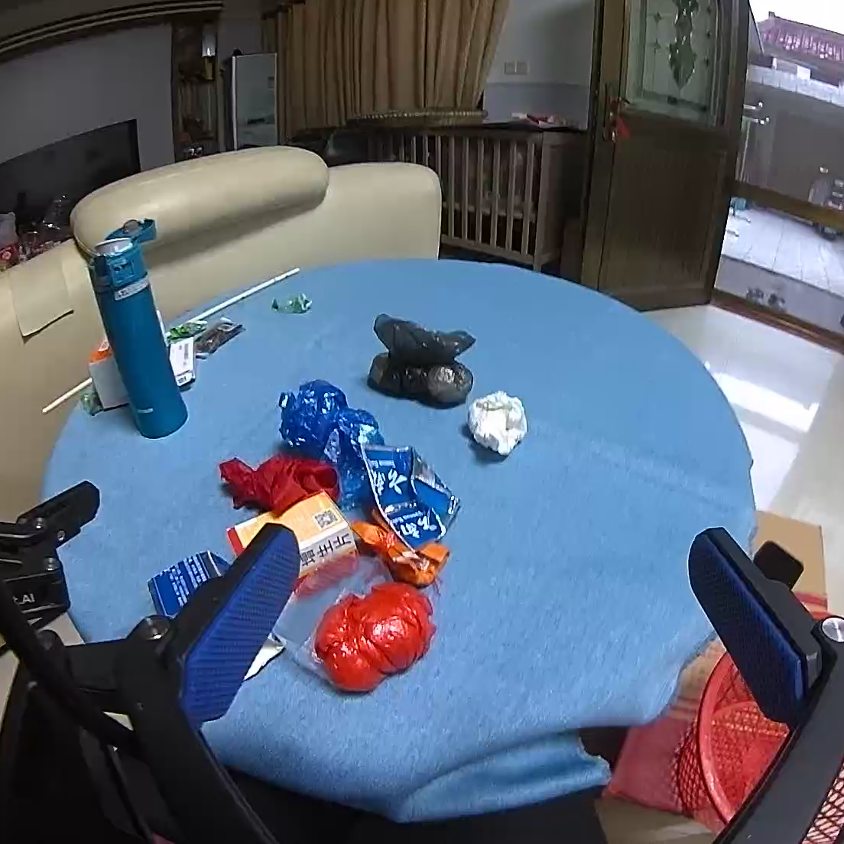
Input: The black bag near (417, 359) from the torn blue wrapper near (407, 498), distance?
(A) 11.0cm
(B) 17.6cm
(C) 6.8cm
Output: (B) 17.6cm
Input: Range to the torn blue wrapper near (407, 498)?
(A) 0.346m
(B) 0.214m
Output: (A) 0.346m
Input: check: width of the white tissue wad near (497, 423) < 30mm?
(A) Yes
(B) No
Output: (B) No
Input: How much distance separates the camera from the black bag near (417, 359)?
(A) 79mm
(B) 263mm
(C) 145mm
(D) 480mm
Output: (D) 480mm
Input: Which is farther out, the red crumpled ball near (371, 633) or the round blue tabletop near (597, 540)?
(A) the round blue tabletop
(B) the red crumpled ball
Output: (A) the round blue tabletop
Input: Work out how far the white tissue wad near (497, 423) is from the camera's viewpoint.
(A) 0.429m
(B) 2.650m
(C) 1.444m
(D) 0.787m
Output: (A) 0.429m
